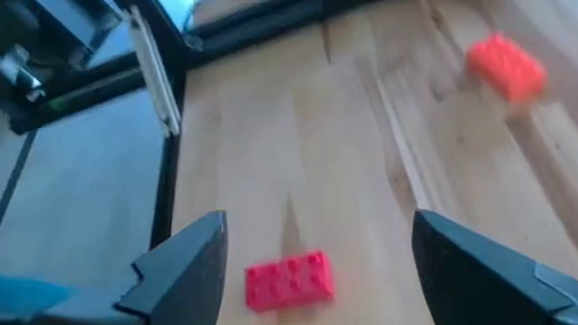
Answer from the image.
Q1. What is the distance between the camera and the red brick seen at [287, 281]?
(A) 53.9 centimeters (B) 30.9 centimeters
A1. (B)

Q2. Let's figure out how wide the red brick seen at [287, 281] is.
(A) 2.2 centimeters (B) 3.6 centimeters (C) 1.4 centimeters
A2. (B)

